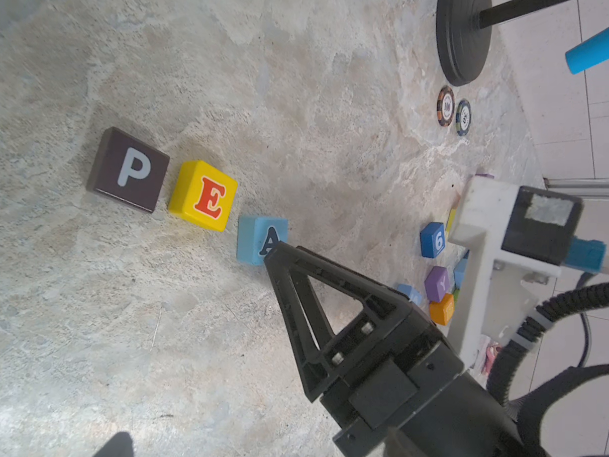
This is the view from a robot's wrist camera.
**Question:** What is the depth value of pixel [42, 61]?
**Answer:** 5 in.

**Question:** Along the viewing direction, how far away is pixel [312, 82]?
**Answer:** 10 in.

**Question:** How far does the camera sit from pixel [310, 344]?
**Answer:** 7 in.

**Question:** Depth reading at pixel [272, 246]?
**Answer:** 8 in.

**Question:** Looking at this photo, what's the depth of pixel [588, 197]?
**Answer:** 33 in.

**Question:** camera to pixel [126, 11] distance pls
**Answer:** 6 in.

